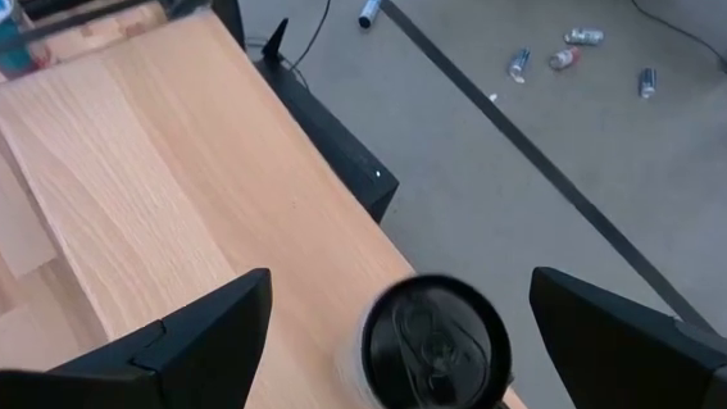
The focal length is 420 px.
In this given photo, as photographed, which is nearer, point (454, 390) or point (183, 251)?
point (454, 390)

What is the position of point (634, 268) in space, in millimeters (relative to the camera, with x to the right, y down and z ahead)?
(956, 227, 1457)

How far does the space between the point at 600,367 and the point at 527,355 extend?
1347mm

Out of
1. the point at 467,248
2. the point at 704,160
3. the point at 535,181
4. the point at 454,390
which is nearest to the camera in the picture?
the point at 454,390

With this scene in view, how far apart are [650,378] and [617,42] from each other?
2.336m

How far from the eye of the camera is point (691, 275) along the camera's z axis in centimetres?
148.3

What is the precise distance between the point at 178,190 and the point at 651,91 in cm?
212.9

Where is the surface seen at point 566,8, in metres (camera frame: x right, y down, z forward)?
(0.970, -0.938, 1.996)

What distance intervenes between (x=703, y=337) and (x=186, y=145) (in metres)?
0.341

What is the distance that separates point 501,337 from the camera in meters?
0.153

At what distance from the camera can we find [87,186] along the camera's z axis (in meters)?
0.311

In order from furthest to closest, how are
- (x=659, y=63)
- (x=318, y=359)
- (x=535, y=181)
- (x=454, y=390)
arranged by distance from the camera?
(x=659, y=63)
(x=535, y=181)
(x=318, y=359)
(x=454, y=390)

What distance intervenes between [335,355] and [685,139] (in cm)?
205.6

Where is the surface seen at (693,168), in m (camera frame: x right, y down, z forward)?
(1.352, -0.147, 1.693)

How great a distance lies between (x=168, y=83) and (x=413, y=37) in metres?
1.570

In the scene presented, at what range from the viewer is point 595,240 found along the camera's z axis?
1.480 m

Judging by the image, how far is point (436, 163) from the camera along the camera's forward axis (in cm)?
151.3

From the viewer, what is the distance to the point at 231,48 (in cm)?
38.2

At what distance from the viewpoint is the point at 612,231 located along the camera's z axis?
4.940 ft

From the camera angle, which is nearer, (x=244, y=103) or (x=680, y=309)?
(x=244, y=103)

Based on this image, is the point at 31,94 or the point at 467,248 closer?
the point at 31,94

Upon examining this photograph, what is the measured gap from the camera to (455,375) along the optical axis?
14.5cm

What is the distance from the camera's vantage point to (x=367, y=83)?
5.305 feet
